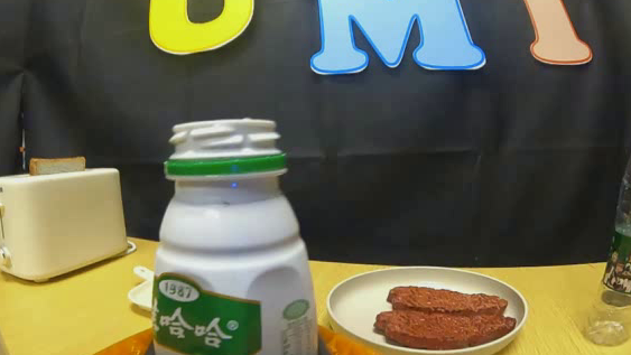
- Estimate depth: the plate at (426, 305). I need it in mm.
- Close to 355 millimetres.
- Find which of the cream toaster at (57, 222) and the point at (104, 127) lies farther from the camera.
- I'd go with the point at (104, 127).
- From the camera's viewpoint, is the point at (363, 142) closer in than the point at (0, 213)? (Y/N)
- N
